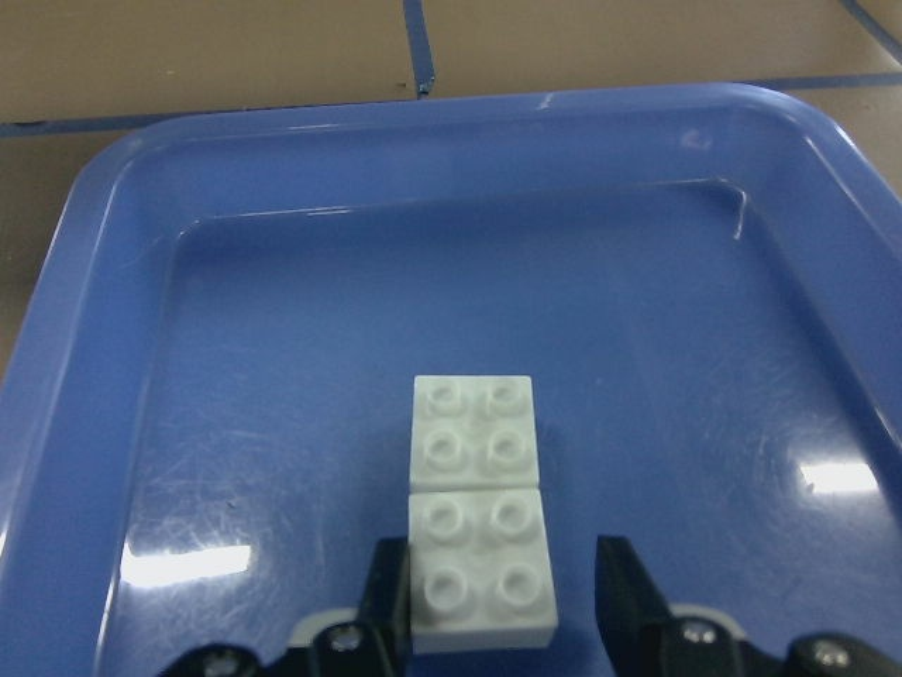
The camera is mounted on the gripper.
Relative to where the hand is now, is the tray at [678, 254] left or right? Right.
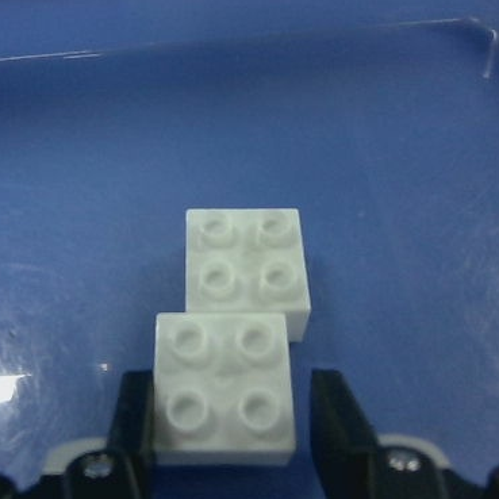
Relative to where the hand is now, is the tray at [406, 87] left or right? Right.
